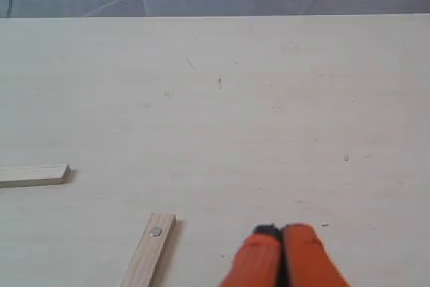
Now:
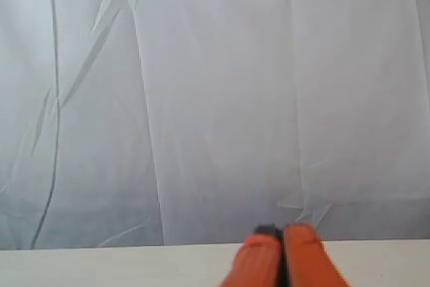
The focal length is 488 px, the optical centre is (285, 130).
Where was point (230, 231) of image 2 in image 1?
[218, 9]
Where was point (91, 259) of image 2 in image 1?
[70, 31]
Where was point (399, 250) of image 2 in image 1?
[397, 25]
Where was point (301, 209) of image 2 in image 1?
out of view
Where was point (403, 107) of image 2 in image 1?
out of view
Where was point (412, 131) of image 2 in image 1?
out of view
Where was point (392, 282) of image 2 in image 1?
[387, 54]
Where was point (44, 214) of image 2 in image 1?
out of view
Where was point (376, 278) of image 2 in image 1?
[371, 51]
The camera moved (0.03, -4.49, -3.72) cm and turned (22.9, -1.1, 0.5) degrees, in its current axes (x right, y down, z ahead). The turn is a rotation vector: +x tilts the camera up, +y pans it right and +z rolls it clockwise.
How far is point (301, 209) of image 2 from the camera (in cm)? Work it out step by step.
Match in image 1: out of view, so can't triangulate
Estimated depth ~ 83.4 cm
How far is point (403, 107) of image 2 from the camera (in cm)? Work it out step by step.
Match in image 1: out of view, so can't triangulate
Estimated depth ~ 77.8 cm
